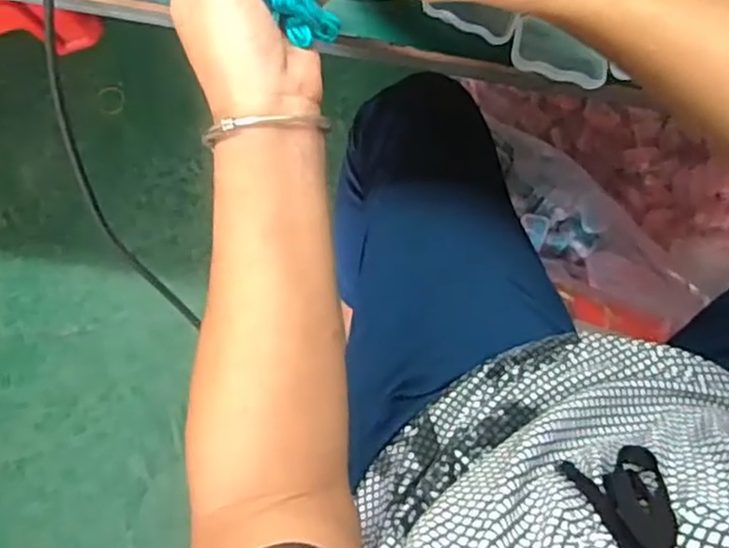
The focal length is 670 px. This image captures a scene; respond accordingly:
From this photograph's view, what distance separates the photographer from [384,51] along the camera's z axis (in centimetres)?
37.4

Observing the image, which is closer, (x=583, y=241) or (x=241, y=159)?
(x=241, y=159)

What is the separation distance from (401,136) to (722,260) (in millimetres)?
686

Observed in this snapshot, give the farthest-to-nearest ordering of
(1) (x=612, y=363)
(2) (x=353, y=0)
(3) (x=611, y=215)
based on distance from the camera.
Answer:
1. (3) (x=611, y=215)
2. (1) (x=612, y=363)
3. (2) (x=353, y=0)

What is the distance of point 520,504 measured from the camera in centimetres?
32.6

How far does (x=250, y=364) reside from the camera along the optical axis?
0.323 metres

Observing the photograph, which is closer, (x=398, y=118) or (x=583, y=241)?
(x=398, y=118)

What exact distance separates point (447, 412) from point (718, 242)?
0.783 meters

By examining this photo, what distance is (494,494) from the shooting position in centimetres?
34.2

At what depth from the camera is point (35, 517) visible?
107.3 cm

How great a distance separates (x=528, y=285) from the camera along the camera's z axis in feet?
1.795

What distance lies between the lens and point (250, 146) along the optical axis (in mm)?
307

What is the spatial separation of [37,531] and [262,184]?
0.971 m

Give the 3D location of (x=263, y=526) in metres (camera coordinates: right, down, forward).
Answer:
(-0.043, 0.108, 0.316)

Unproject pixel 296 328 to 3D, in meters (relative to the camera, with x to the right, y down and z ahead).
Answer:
(-0.032, 0.024, 0.330)

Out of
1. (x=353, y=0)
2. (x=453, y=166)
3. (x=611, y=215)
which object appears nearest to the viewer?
(x=353, y=0)

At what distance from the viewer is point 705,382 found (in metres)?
0.449

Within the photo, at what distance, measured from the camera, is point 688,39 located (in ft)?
0.878

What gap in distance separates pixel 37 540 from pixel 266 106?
3.280 ft

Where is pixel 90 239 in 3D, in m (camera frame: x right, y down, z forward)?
(-0.433, -0.061, 1.084)

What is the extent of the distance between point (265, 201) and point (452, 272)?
256 millimetres

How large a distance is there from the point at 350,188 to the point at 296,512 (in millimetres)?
368

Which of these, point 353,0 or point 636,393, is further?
point 636,393
